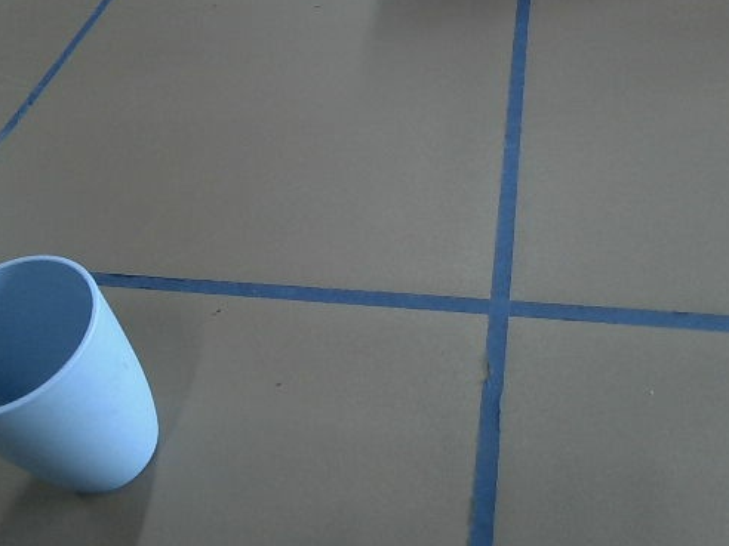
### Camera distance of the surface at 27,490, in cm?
33.8 cm.

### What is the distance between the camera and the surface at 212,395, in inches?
14.2 in.

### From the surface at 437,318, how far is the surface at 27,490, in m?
0.229 m.

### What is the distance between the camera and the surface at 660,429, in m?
0.320 m.

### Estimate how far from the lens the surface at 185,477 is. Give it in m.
0.333 m.

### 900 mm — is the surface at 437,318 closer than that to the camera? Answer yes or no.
Yes.

